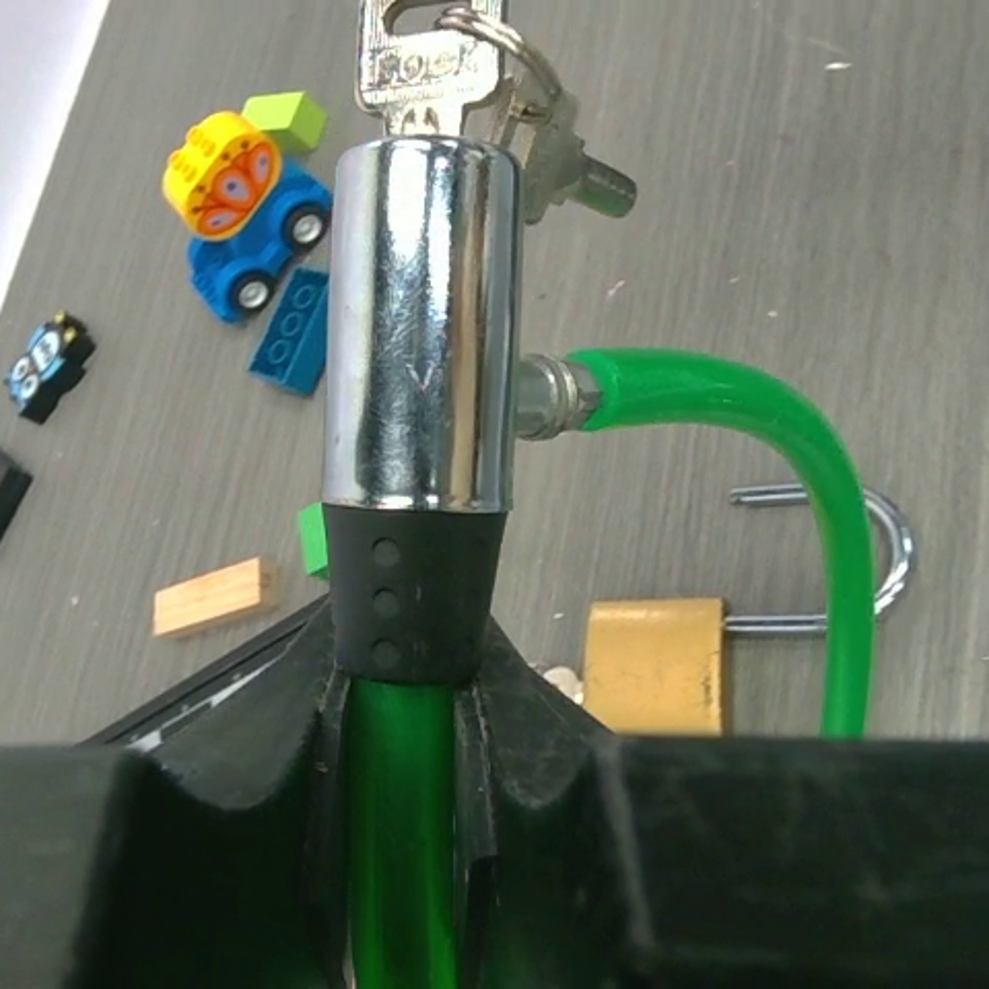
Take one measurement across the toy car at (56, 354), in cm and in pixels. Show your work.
True span ≈ 7.2 cm
Edge pixels: (17, 404), (81, 324)
Apparent span = sqrt((81 - 17)^2 + (404 - 324)^2) = 102 px
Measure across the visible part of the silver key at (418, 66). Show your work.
True span ≈ 1.6 cm
Edge pixels: (359, 66), (501, 66)
Apparent span = 501 - 359 = 142 px
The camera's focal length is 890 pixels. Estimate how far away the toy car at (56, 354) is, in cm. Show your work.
Depth = focal length * true span / apparent span = 890 * 7.2 / 102 = 62.8 cm
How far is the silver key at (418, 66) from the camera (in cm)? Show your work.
Depth = focal length * true span / apparent span = 890 * 1.6 / 142 = 10.0 cm
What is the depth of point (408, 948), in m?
0.097
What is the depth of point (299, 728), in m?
0.085
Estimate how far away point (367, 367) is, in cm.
9.3
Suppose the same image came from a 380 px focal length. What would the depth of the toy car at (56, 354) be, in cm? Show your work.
Depth = focal length * true span / apparent span = 380 * 7.2 / 102 = 26.8 cm
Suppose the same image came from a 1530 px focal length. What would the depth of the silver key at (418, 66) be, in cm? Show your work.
Depth = focal length * true span / apparent span = 1530 * 1.6 / 142 = 17.2 cm
